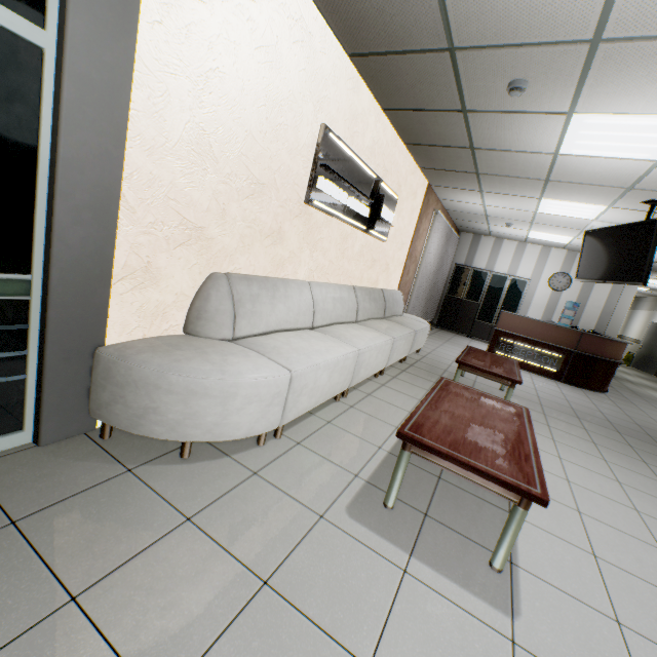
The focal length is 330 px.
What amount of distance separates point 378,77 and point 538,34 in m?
1.50

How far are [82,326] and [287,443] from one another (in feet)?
5.02

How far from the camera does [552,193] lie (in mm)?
5418

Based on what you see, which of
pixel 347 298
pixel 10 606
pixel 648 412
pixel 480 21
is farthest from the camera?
pixel 648 412

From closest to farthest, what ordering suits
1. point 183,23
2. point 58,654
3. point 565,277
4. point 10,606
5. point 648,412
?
point 58,654, point 10,606, point 183,23, point 648,412, point 565,277

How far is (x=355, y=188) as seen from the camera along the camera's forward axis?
3.85 metres

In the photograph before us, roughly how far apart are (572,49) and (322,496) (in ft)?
11.9

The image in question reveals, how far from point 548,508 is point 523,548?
2.22ft

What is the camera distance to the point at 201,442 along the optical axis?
2.25 metres

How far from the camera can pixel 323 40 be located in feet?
9.32

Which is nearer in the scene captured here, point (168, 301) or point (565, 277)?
point (168, 301)

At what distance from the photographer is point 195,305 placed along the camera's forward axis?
7.91ft

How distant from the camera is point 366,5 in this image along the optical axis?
8.16 feet

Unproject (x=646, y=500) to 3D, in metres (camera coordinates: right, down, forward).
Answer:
(2.89, 1.56, 2.99)

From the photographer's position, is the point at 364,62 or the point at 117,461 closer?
the point at 117,461

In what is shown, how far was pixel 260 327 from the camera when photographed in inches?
111

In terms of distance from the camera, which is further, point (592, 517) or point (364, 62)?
point (364, 62)

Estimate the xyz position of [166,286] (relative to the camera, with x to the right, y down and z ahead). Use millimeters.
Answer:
(-1118, -287, 2271)

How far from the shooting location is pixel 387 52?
9.80ft

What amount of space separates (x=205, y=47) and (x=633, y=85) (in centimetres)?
325

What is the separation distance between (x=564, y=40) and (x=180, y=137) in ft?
9.10

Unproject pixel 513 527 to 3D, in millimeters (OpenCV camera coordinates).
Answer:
(975, 1045, 1729)

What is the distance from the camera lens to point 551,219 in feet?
22.7
